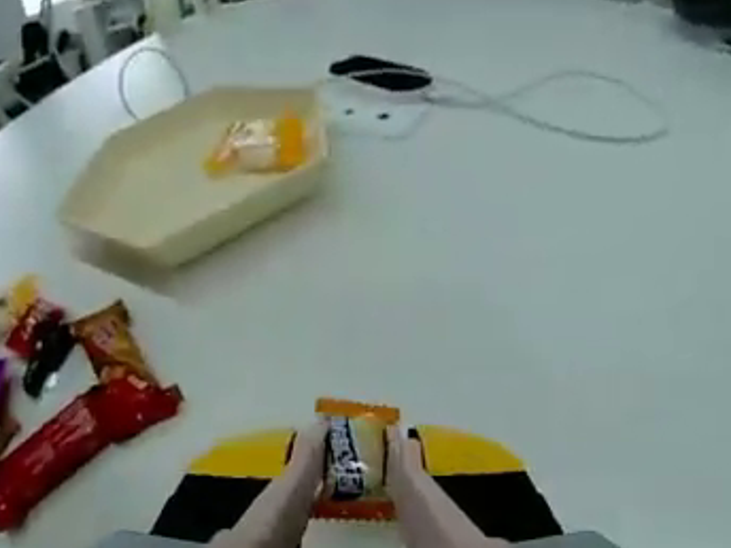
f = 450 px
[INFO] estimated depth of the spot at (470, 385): 7.0 inches
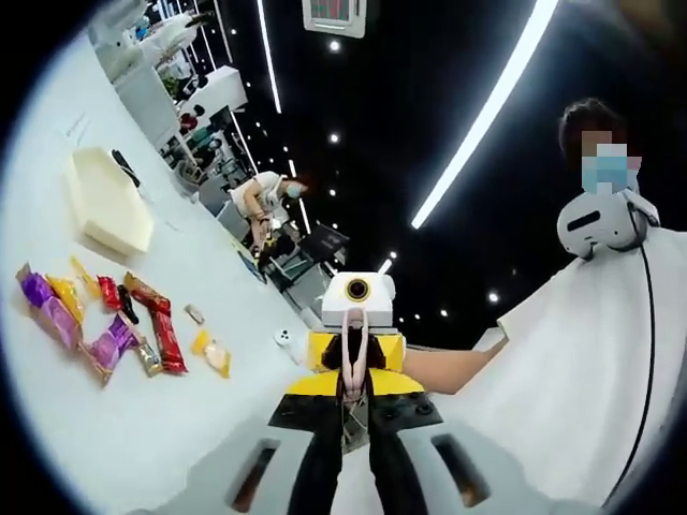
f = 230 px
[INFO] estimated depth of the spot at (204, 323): 13.3 inches
